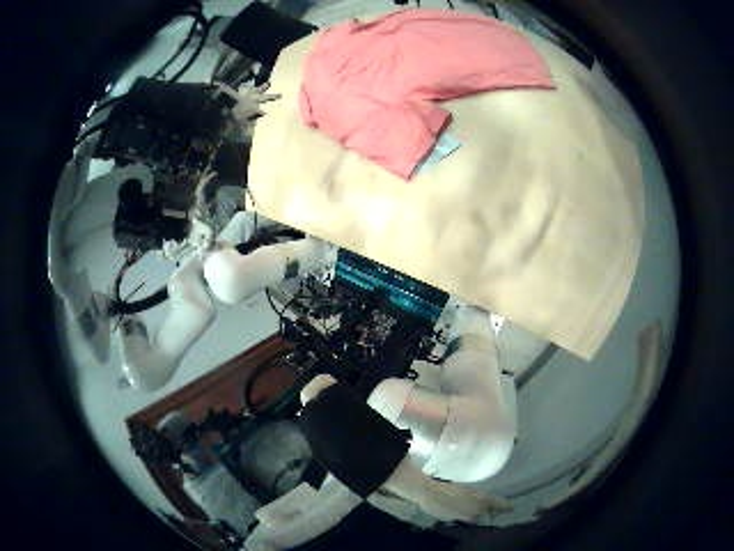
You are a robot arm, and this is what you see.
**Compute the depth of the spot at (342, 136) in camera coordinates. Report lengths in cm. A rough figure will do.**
33 centimeters

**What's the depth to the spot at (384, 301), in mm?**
468 millimeters

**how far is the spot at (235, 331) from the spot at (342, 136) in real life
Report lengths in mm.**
1898 millimeters

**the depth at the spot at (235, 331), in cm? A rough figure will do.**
144 centimeters

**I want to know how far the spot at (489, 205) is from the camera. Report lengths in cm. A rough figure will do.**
24 centimeters

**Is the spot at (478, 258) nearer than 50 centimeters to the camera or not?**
yes

